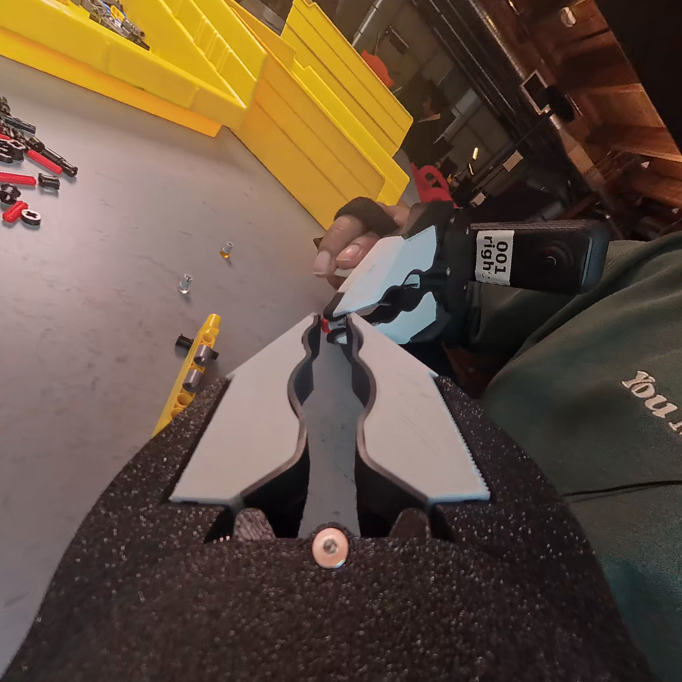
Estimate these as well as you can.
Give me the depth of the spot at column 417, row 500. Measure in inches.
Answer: about 2.5 inches
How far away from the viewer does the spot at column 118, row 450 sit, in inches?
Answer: about 5.2 inches
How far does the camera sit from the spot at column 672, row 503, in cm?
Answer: about 16.1 centimeters
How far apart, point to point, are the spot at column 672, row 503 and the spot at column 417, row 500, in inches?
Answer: about 7.5 inches
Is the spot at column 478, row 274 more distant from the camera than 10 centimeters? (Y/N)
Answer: Y
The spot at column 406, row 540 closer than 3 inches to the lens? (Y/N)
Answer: Y
